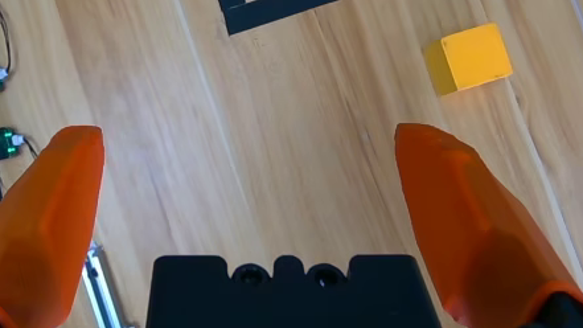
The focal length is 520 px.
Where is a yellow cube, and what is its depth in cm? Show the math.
Pixel: (469, 57)
Opposite edges: (458, 32), (475, 85)
Size in the image = sqrt((475 - 458)^2 + (85 - 32)^2) = 56 px
Actual size: about 3.8 cm
Depth = focal length * actual size / size in the image = 520 * 3.8 / 56 = 35.3 cm
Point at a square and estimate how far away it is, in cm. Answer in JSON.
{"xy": [243, 16], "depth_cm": 39.7}
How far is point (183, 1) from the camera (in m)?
0.399
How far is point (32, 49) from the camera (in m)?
0.400
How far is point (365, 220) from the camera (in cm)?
38.7
